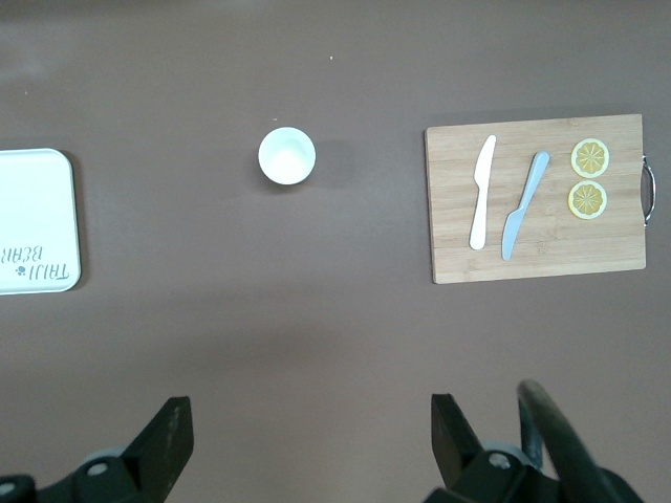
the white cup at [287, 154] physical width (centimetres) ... 7.9
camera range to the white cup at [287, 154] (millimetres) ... 598
